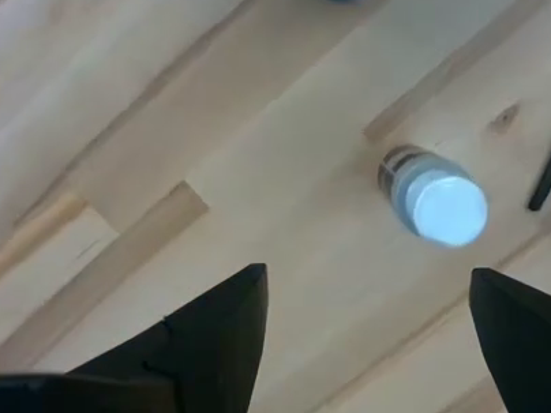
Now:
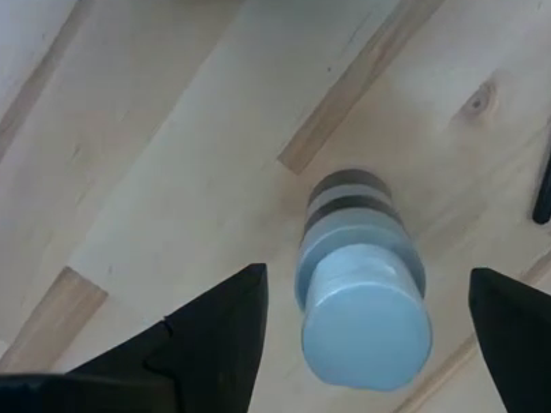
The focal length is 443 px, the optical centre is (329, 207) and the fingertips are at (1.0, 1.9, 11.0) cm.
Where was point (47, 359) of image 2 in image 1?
[145, 253]
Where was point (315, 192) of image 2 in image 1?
[386, 158]
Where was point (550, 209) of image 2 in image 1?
[541, 201]
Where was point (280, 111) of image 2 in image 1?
[372, 97]
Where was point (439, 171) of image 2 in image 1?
[471, 160]
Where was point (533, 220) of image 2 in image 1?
[529, 207]
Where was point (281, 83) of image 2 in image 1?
[378, 78]
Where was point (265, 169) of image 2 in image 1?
[350, 137]
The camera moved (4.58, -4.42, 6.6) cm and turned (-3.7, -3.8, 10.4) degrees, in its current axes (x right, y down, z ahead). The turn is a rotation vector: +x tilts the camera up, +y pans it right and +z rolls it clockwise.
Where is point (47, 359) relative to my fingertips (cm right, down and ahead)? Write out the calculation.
Match in image 1: (145, 253)
Lens distortion: small
With the camera's turn undone = (145, 253) rotated by (3.7, 3.8, -10.4) degrees = (188, 252)
Parallax in x = 188 - 47 = 141 px
Pixels from centre = 188 - 329 = -141 px
Depth = (focal length * move right - pixels from centre * move ahead) / parallax = (443 * 4.58 - (-141) * 6.6) / 141 = (2028.94 - (-930.6)) / 141 = 2959.54 / 141 = 21.0 cm
Right of the camera ~ -13.6 cm
Down from the camera ~ 7.3 cm
From the fingertips = (right, down, depth) - fingertips = (-13.6, 7.3, 21.0) - (1.0, 1.9, 11.0) = (-14.6, 5.4, 10.0) cm
Is that point where the fingertips would close? no
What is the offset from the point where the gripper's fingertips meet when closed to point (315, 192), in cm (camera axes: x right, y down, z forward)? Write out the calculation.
Match in image 1: (386, 158)
Lens distortion: small
With the camera's turn undone = (386, 158) rotated by (3.7, 3.8, -10.4) degrees = (404, 116)
Parallax in x = 404 - 315 = 89 px
Pixels from centre = 404 - 329 = 75 px
Depth = (focal length * move right - pixels from centre * move ahead) / parallax = (443 * 4.58 - 75 * 6.6) / 89 = (2028.94 - 495) / 89 = 1533.94 / 89 = 17.2 cm
Right of the camera = (x - centre x) * depth / focal length = (315 - 329) * 17.2 / 443 = -0.5 cm
Down from the camera = (y - centre y) * depth / focal length = (192 - 207) * 17.2 / 443 = -0.6 cm
From the fingertips = (right, down, depth) - fingertips = (-0.5, -0.6, 17.2) - (1.0, 1.9, 11.0) = (-1.5, -2.5, 6.2) cm
Is that point where the fingertips would close? no
